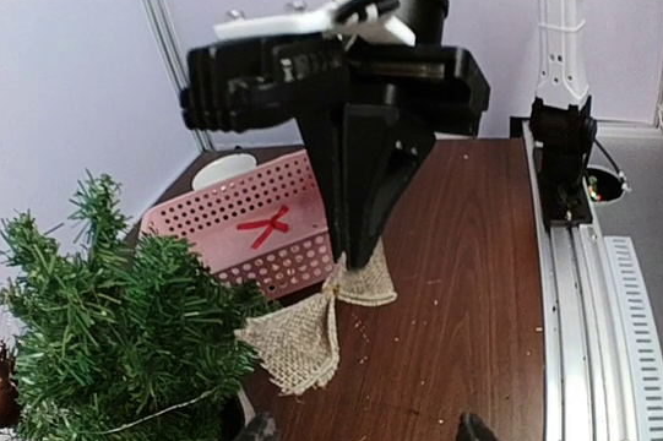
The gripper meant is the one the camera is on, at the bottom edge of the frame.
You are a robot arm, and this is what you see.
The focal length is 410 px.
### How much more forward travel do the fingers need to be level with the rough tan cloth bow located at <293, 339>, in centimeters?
5.2 centimeters

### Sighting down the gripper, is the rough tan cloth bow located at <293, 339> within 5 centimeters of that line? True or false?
true

